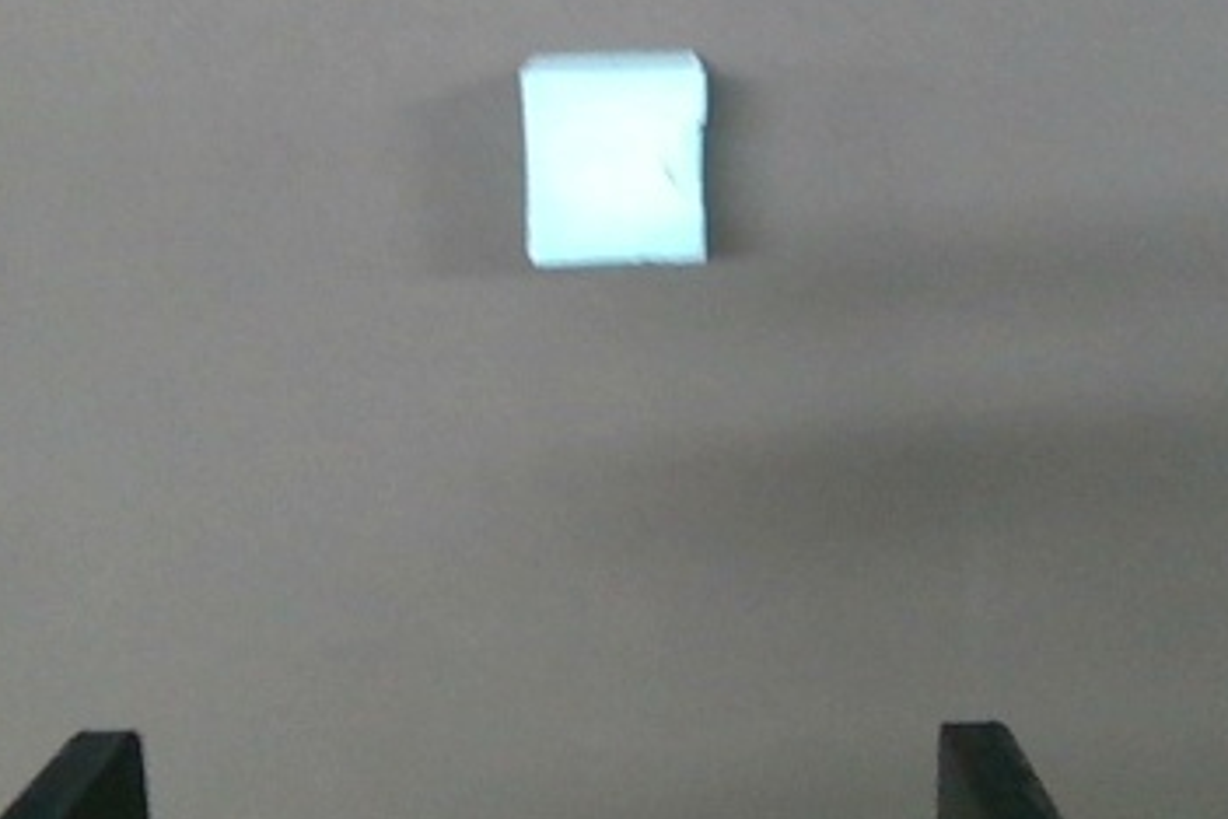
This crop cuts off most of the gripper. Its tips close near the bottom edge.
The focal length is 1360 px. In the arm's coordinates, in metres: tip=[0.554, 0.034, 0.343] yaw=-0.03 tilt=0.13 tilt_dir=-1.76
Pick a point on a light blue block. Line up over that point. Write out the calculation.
Light blue block: pixel (610, 120)
Going straight down, the gripper lands at: (624, 267)
Error right in the image ~ -0.002 m
Error up in the image ~ 0.058 m
Image right, in the arm's axes = (cos(yaw), sin(yaw)) = (cos(-0.03), sin(-0.03)) = (1.000, -0.030)
Image up, in the arm's axes = (-sin(yaw), cos(yaw)) = (0.030, 1.000)
Move = error right * image right + error up * image up = -0.002 * (1.000, -0.030) + 0.058 * (0.030, 1.000) = (0.000, 0.058) m
Target = tip + move = (0.554, 0.034) + (0.000, 0.058) = (0.554, 0.092) m
Length of the move = sqrt(0.000**2 + 0.058**2) = 0.058 m
Lined up to begin with (within 0.02 m)? 0.058 >= 0.02, so no
